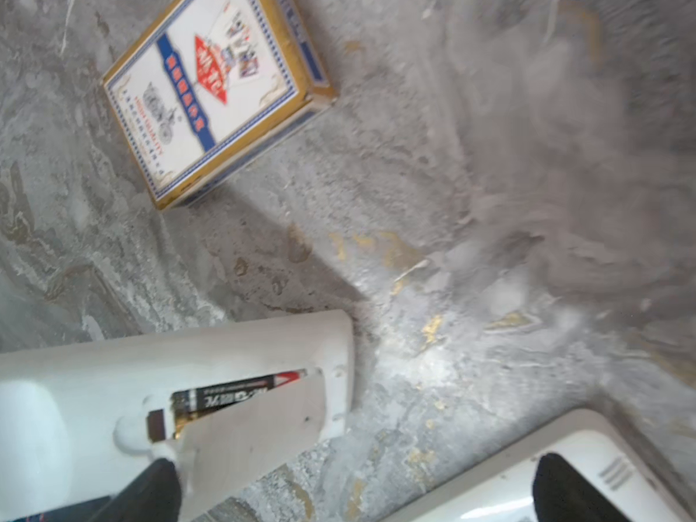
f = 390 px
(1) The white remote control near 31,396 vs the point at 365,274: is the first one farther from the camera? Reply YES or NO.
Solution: NO.
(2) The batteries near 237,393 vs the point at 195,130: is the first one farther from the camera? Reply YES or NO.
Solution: NO.
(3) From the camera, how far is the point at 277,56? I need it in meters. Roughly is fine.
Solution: Roughly 0.14m.
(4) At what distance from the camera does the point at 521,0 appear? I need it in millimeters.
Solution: Roughly 120mm.
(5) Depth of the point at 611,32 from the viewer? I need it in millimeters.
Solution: Roughly 112mm.
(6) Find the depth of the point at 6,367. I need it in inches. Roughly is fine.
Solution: Roughly 5in.
